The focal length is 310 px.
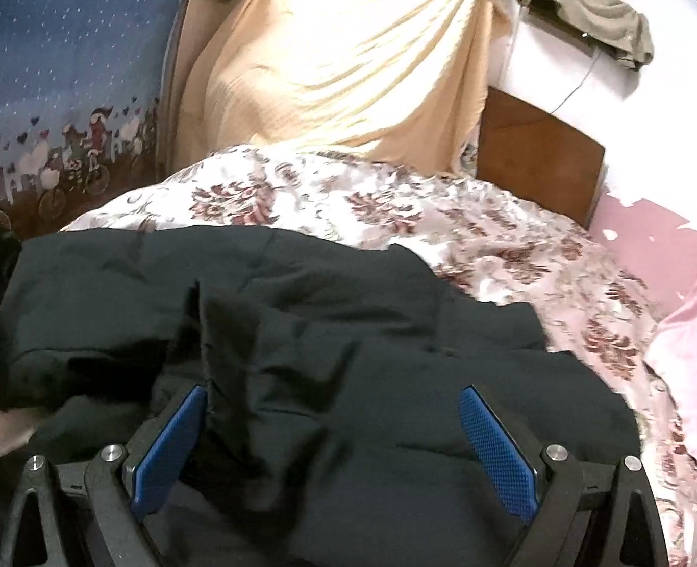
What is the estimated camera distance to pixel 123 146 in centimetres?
71.1

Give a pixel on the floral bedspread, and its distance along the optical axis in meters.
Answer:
(492, 229), 0.833 meters

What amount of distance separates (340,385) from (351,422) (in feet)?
0.09

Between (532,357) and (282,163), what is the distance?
559mm

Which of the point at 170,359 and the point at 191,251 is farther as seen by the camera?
the point at 191,251

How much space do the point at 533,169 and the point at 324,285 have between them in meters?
1.47

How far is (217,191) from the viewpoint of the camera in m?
0.47

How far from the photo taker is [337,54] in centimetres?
94.2

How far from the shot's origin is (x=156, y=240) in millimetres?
252

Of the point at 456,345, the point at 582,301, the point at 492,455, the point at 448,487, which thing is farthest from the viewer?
the point at 582,301

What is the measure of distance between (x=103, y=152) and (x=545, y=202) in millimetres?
1811

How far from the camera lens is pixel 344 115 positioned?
0.96 meters

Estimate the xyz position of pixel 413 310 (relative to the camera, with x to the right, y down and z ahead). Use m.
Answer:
(0.062, 0.025, 0.293)

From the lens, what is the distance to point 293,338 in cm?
20.5

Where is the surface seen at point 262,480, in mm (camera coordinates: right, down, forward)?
(-43, 101, 133)

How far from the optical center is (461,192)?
1.09 m

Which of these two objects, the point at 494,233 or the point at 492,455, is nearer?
the point at 492,455

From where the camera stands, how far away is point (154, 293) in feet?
0.64
